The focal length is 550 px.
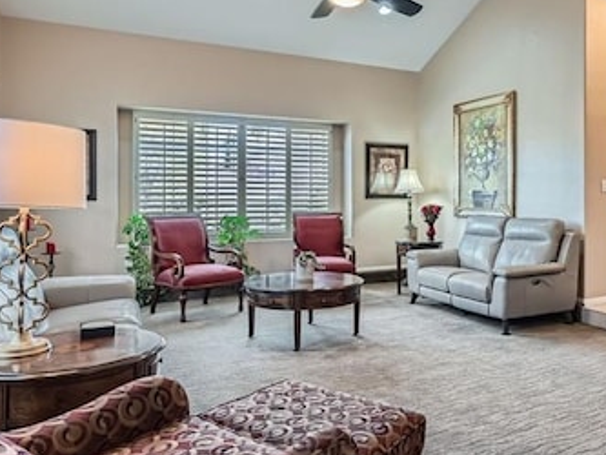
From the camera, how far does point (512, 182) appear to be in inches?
232

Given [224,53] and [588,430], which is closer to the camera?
[588,430]

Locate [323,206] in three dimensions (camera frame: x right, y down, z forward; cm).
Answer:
(31, -30, 768)

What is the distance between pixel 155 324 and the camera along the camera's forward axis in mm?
5578

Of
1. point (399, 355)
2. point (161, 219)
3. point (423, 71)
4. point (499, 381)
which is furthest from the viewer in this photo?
point (423, 71)

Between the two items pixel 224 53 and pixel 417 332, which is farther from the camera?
pixel 224 53

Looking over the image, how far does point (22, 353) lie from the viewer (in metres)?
2.40

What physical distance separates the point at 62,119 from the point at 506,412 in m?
5.42

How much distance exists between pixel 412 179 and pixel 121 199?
3.52m

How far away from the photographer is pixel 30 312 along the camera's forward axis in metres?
3.48

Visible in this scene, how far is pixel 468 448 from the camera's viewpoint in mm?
2623

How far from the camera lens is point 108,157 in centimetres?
653

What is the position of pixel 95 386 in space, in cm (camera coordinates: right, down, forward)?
(-74, 59, 228)

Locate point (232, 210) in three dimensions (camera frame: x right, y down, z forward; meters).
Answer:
(-0.83, -0.23, 7.22)

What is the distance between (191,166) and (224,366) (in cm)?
343

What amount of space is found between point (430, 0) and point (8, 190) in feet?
17.6

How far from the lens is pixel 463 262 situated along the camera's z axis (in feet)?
19.6

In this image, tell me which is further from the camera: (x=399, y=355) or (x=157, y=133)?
(x=157, y=133)

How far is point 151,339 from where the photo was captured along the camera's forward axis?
2644 mm

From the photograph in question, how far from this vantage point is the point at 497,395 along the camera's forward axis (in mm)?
3266

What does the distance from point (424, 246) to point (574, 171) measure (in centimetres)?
237

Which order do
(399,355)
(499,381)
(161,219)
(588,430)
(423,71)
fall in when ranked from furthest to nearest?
(423,71), (161,219), (399,355), (499,381), (588,430)

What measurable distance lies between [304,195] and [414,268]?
2129 mm
